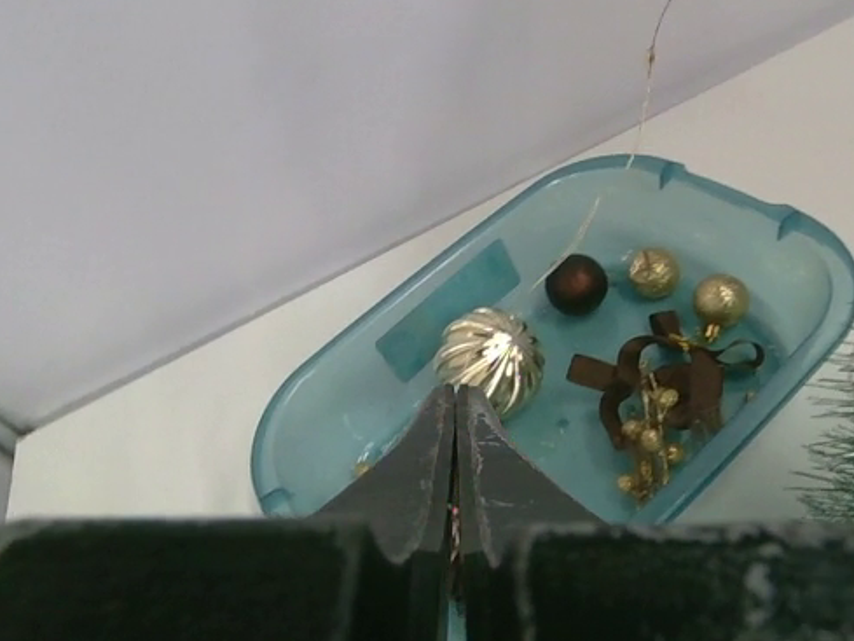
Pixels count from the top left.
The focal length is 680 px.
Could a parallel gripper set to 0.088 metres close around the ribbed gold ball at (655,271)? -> Yes.
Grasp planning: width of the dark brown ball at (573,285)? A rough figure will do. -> Approximately 4 centimetres.
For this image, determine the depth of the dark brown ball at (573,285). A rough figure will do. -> Approximately 51 centimetres.
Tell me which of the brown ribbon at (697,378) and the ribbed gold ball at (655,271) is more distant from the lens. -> The ribbed gold ball.
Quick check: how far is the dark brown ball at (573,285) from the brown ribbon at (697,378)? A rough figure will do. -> Approximately 12 centimetres.
